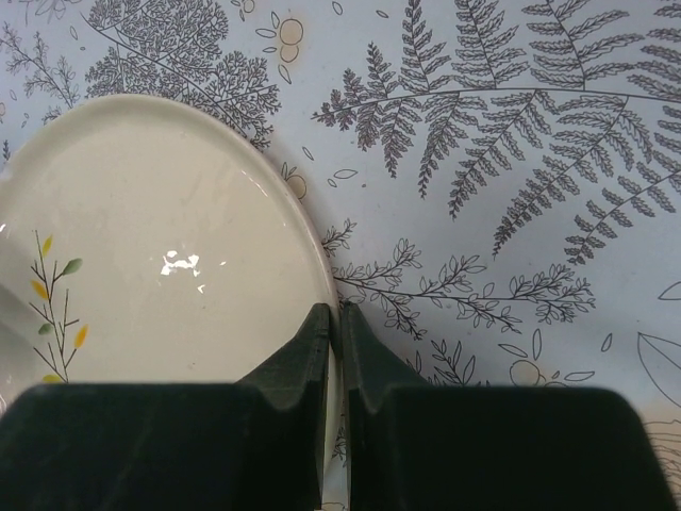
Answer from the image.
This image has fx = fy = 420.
Input: side-to-side offset of the plate at (x=164, y=260) from fingertips
A rough figure will do.
Output: 7 centimeters left
Input: If the hand keeps moving straight where it points, how far until the fingertips are level with the plate at (x=164, y=260)? A rough figure will do.
Output: 3 centimeters
